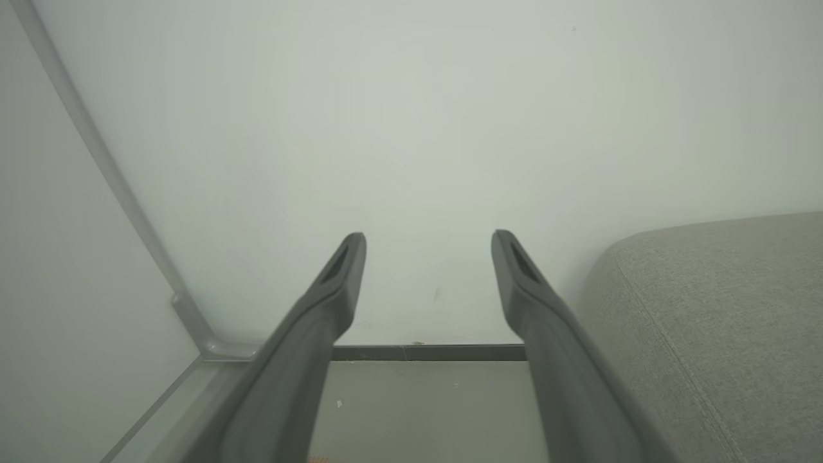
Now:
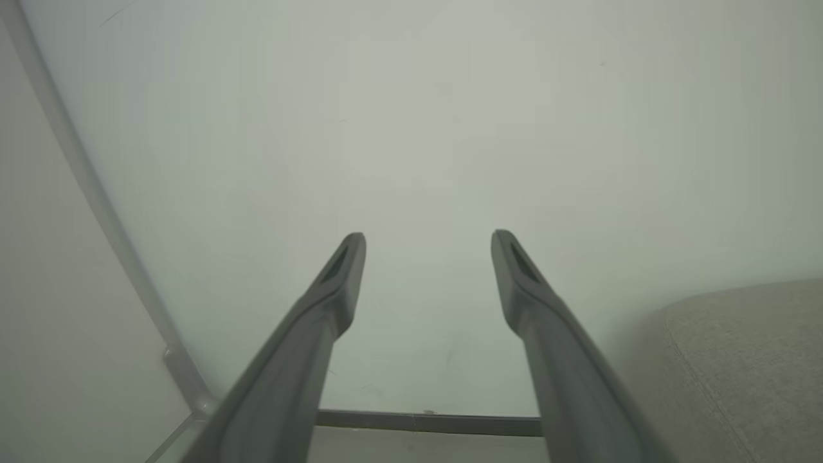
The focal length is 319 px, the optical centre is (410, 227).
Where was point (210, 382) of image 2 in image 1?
[215, 326]
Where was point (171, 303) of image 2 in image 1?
[175, 253]
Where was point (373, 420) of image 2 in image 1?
[368, 353]
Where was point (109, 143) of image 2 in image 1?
[107, 97]
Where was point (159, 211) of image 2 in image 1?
[161, 164]
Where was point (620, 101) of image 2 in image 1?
[587, 59]
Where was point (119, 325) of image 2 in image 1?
[129, 273]
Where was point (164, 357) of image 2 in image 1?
[173, 303]
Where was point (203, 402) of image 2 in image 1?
[211, 344]
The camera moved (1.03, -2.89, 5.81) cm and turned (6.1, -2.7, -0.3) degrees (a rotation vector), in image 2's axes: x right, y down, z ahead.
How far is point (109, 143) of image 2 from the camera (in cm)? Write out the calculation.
Match in image 1: (107, 97)
Lens distortion: too large to triangulate
Estimated depth ≈ 54.0 cm
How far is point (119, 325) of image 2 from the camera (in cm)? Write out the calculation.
Match in image 1: (129, 273)
Lens distortion: too large to triangulate
Estimated depth ≈ 58.6 cm
